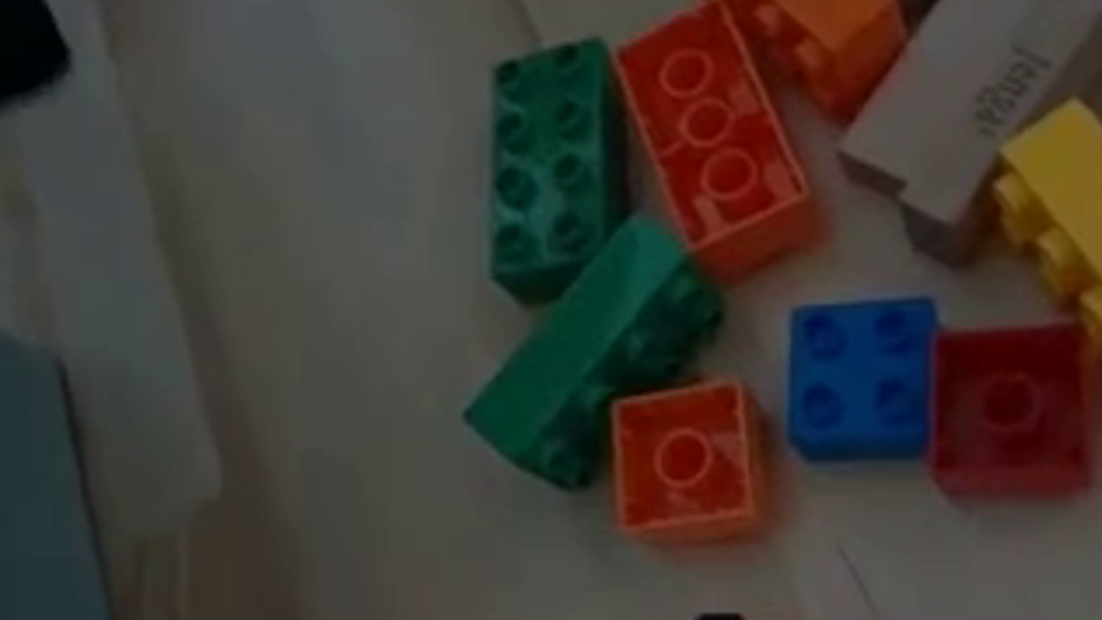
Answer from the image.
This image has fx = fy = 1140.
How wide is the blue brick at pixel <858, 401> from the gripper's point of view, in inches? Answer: I'd say 1.2 inches.
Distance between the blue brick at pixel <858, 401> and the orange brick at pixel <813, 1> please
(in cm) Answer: Estimated: 9.7 centimetres.
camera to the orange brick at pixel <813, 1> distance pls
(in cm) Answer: Its depth is about 26.7 centimetres.
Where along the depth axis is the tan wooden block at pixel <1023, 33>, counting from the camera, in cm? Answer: The tan wooden block at pixel <1023, 33> sits about 25.6 centimetres away.
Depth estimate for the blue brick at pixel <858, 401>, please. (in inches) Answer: The blue brick at pixel <858, 401> sits about 9.9 inches away.
